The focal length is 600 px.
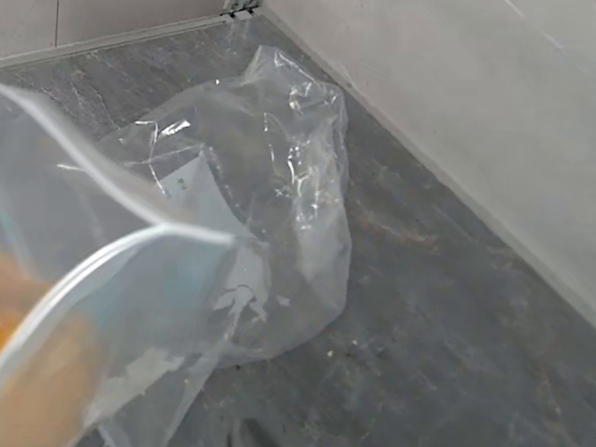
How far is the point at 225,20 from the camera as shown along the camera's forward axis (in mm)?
800

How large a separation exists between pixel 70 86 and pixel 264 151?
22.6 cm

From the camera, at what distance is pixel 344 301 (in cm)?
51.8

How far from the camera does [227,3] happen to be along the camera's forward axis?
33.79 inches

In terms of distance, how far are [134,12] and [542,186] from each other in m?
0.47

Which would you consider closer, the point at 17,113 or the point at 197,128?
the point at 17,113

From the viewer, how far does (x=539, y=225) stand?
0.67m

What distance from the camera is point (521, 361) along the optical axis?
582 mm

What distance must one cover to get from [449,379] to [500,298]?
9.8 cm

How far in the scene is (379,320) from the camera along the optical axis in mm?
563

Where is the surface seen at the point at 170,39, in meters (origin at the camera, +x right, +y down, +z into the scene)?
(-0.143, -0.206, 0.725)

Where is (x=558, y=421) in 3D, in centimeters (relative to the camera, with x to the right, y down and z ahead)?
(16.4, 12.1, 56.0)

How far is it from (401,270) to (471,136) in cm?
16.9

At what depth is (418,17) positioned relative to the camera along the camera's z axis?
0.69 meters

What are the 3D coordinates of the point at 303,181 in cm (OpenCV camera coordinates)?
(0.3, -3.4, 56.2)

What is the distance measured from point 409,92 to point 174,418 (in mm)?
431

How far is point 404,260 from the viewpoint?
2.003 feet

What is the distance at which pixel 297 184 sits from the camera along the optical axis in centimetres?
56.1

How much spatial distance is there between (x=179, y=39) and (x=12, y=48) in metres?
0.21
